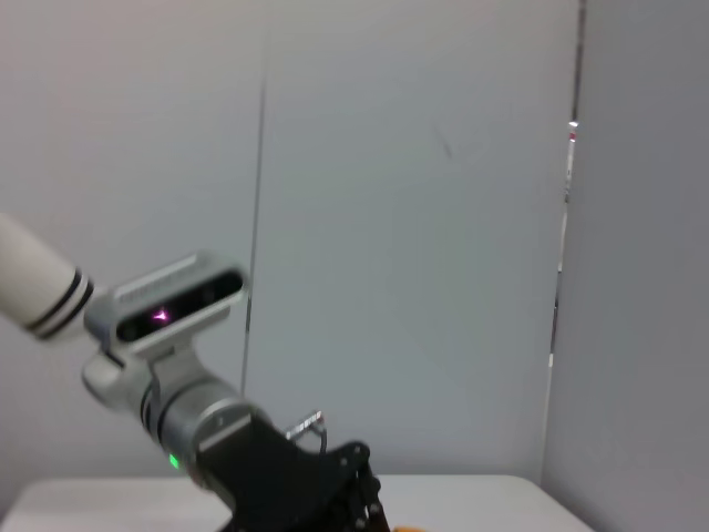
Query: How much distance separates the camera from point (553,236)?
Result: Roughly 87.1 centimeters
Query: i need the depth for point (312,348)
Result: Roughly 81.2 centimeters
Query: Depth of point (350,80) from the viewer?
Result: Roughly 78.2 centimeters
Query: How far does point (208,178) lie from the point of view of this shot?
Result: Roughly 75.6 centimeters
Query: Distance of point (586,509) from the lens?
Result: Roughly 81.1 centimeters
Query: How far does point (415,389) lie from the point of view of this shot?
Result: Roughly 85.0 centimeters
